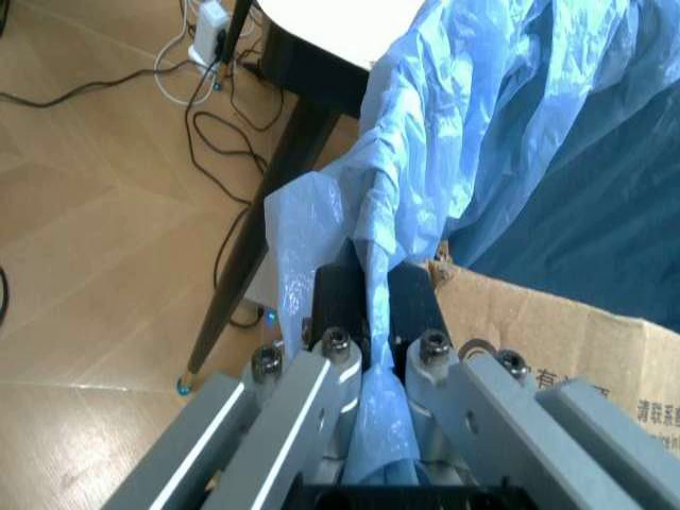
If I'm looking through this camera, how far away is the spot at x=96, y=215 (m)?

0.846

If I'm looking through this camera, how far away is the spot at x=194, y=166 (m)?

1.020

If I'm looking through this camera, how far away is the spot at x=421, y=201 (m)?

0.130

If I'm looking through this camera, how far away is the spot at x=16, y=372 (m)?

0.675

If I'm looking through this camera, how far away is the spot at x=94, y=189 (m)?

0.865

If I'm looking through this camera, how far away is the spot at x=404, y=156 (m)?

0.118

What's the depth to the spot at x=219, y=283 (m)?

0.554

